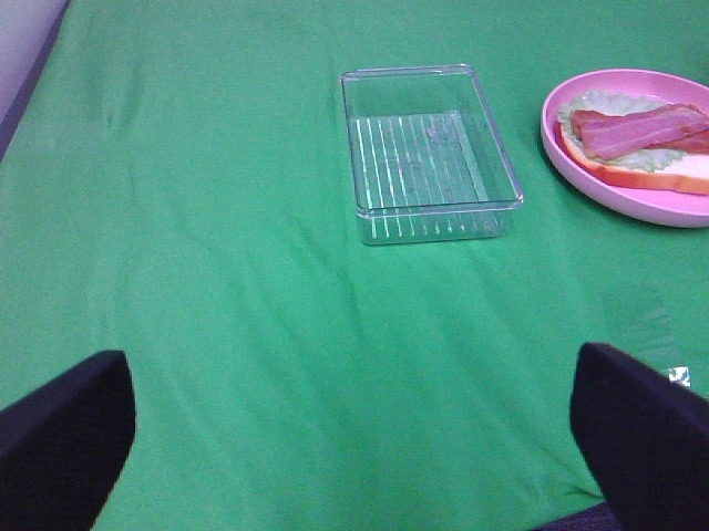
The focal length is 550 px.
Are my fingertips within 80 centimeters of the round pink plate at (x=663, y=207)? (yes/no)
yes

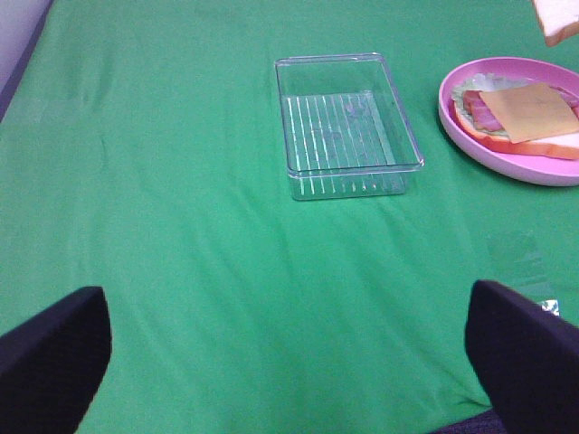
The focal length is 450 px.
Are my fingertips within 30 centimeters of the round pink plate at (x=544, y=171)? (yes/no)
no

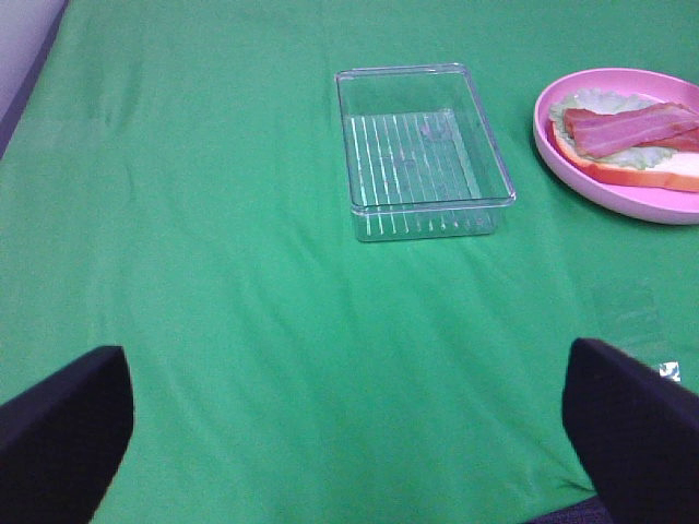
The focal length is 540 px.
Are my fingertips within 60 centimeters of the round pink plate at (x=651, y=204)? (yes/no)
yes

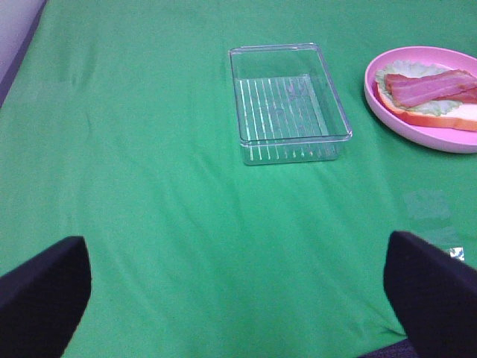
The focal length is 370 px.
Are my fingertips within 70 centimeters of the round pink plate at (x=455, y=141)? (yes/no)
yes

